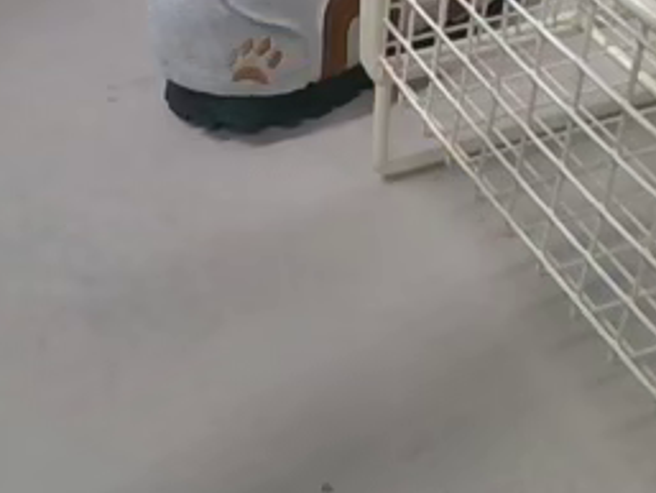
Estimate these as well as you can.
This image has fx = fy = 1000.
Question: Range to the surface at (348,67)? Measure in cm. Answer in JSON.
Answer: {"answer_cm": 29.2}

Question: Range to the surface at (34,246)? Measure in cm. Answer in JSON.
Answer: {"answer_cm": 25.7}

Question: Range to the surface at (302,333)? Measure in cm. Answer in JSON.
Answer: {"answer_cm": 23.5}

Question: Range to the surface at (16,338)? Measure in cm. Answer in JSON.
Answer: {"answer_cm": 23.4}

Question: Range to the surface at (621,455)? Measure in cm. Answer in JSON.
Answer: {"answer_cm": 21.1}

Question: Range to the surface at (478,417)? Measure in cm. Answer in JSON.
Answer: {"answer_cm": 21.8}

